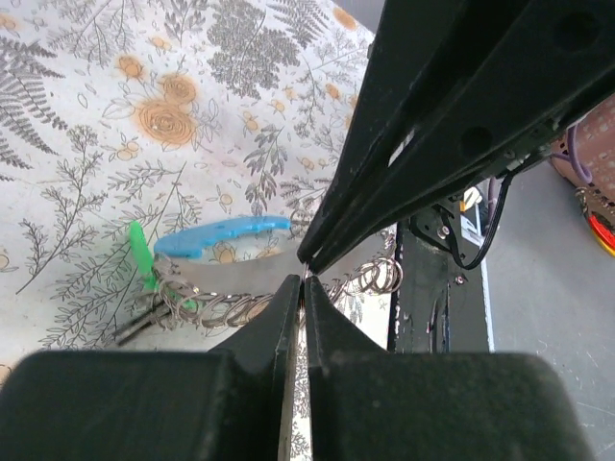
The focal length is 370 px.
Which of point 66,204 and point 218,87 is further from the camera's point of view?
point 218,87

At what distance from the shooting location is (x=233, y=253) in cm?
27.1

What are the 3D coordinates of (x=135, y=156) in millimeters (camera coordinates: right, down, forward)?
(-123, -56, 264)

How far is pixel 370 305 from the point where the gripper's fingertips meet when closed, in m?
0.183

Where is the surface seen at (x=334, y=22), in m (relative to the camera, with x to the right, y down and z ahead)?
(0.034, -0.293, 0.511)

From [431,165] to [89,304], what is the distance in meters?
0.197

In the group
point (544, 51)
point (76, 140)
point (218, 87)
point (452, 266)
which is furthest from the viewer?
point (452, 266)

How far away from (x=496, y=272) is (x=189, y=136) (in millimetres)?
369

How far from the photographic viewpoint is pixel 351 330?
0.091 meters

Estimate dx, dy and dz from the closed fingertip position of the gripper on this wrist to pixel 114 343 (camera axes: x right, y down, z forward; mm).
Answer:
(-105, 42, 57)

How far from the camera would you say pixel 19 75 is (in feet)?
0.803

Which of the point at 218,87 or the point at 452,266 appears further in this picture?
the point at 452,266

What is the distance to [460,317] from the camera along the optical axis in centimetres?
36.8

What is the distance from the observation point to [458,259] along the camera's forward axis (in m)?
0.390

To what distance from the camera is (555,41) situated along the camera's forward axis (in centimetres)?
7.5

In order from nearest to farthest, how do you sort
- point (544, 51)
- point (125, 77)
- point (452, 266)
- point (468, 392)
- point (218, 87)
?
point (468, 392), point (544, 51), point (125, 77), point (218, 87), point (452, 266)

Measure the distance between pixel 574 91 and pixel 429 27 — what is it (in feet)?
0.120

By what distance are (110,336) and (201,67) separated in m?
0.246

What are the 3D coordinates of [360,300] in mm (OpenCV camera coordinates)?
(43, 55, 316)

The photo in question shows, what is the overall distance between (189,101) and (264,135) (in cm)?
7.0

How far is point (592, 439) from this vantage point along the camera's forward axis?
39.5cm

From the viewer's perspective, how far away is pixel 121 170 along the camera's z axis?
0.832 ft

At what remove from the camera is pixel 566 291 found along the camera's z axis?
1.687 feet

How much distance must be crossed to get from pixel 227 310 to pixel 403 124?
0.372ft

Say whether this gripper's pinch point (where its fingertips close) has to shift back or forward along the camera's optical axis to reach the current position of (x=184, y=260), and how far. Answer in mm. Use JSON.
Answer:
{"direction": "forward", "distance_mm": 42}

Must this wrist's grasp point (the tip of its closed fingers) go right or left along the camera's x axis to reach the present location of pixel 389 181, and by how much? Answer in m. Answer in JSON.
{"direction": "right", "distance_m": 0.029}
